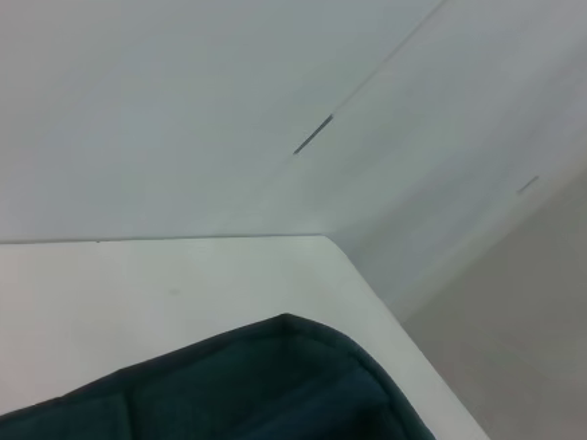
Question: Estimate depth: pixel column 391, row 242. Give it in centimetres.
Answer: 108.2 centimetres

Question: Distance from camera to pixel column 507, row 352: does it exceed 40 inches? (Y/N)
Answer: Y

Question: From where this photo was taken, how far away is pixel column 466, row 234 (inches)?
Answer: 53.5 inches

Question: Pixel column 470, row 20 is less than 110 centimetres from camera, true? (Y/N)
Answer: Y

